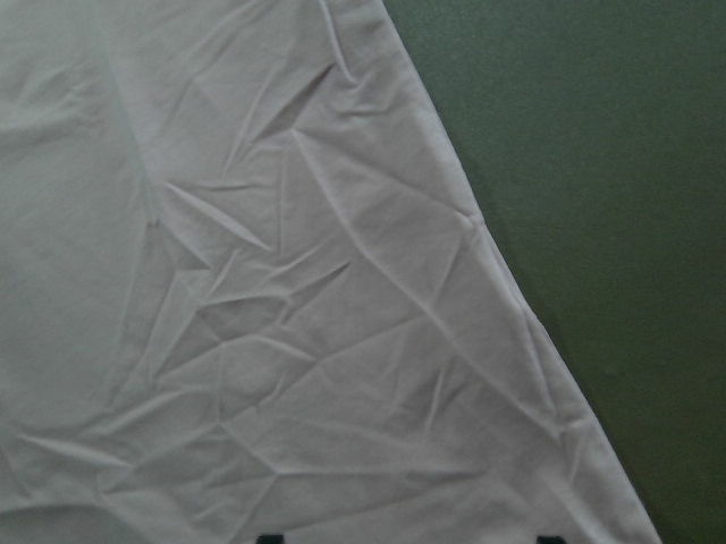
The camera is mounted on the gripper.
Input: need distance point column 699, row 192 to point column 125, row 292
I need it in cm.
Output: Straight line: 21 cm.
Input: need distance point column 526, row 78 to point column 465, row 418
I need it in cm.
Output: Straight line: 12 cm.
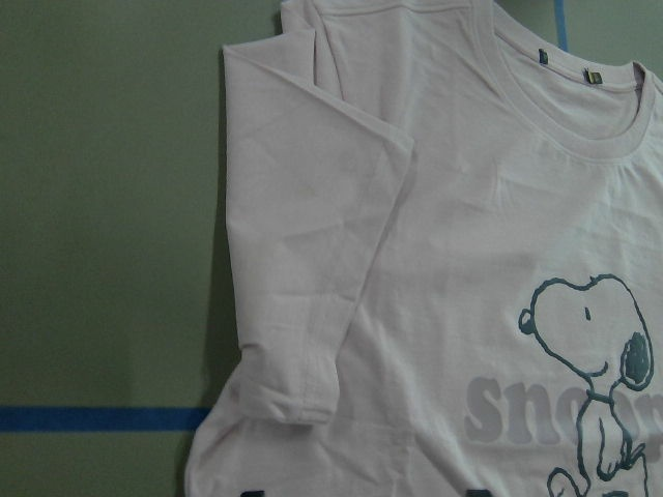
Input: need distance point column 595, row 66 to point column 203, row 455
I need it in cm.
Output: Straight line: 38 cm.
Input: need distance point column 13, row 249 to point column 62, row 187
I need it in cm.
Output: Straight line: 3 cm.
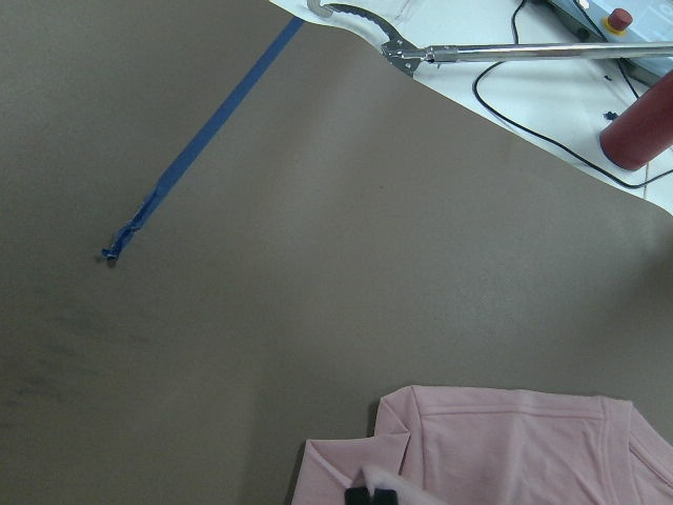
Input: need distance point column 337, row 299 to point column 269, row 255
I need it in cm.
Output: Straight line: 5 cm.
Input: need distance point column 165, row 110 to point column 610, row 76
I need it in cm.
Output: Straight line: 61 cm.
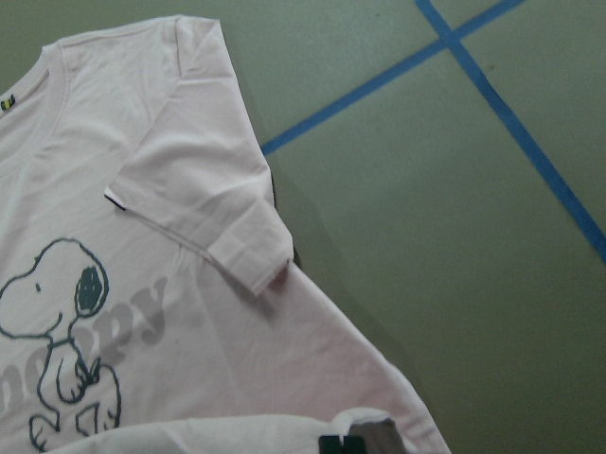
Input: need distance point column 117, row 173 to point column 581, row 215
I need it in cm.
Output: Straight line: 35 cm.
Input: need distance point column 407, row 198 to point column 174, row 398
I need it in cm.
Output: Straight line: 22 cm.
